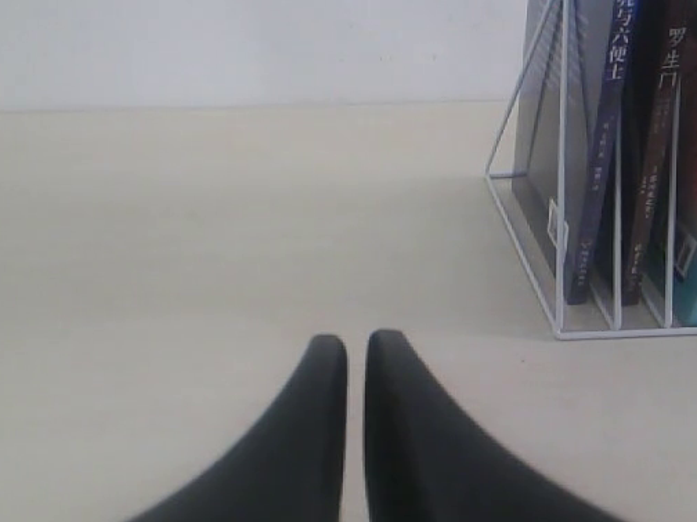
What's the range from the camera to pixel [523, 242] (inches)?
Roughly 19.2 inches.

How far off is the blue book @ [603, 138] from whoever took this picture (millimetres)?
Approximately 371 millimetres.

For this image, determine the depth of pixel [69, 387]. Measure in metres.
That's 0.379 metres.

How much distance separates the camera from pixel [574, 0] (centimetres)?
Maybe 38.3 centimetres.

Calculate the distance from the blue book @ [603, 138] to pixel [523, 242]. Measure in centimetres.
They're about 13.0 centimetres apart.

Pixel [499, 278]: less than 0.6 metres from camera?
yes

